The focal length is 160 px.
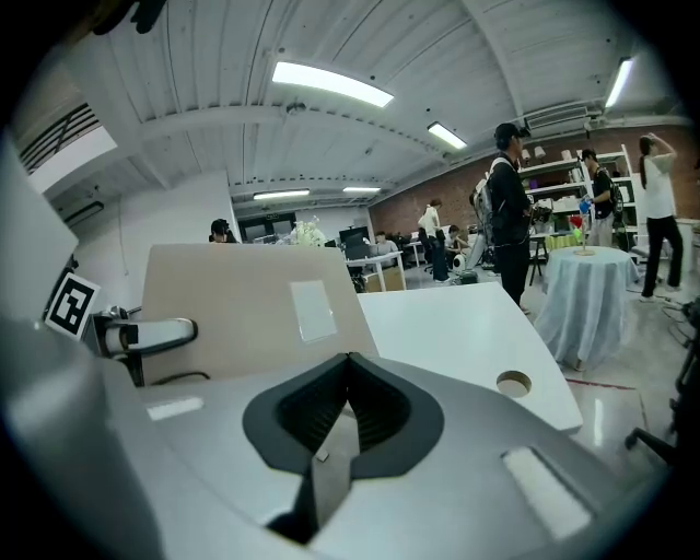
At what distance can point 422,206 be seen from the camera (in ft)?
14.246

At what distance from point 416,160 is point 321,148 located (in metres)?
2.457

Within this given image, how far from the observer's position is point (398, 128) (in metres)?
2.199

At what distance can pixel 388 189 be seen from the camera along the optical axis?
191.84 inches

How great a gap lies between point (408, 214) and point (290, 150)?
3730 mm

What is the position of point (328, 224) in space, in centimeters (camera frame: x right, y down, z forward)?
(-67.0, -148.6, 475.3)

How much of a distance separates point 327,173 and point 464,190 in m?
3.345

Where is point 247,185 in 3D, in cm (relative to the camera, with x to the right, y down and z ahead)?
(-211.8, -183.3, 282.0)

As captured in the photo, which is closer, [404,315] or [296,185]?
[404,315]

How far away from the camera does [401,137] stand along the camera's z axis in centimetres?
239.9

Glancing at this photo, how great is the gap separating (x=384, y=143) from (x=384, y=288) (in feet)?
8.895

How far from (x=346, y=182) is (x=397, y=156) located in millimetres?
1462

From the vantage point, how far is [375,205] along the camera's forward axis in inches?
216.68

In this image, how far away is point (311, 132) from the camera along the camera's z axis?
6.453 feet

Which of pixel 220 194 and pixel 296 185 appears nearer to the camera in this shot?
pixel 220 194

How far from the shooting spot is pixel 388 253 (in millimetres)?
3007

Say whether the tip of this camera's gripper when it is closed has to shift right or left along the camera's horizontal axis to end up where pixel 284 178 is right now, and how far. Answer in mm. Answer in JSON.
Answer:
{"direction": "left", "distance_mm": 1424}

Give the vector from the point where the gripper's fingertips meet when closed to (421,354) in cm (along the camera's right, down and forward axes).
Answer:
(15.3, 11.3, 20.1)

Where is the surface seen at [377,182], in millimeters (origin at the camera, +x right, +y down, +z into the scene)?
(783, -2738, 4473)

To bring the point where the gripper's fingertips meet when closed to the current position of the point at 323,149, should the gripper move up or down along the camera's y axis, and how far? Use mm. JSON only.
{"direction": "up", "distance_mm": 2268}

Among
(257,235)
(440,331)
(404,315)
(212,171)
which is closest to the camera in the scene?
(440,331)

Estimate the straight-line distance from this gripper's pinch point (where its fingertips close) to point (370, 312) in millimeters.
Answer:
506

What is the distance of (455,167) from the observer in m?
3.305

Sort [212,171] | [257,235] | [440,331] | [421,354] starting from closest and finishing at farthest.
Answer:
[421,354] < [440,331] < [212,171] < [257,235]

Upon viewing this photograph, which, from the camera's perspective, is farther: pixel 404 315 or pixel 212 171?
pixel 212 171

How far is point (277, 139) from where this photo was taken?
6.184ft

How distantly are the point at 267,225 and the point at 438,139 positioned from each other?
186.13 inches
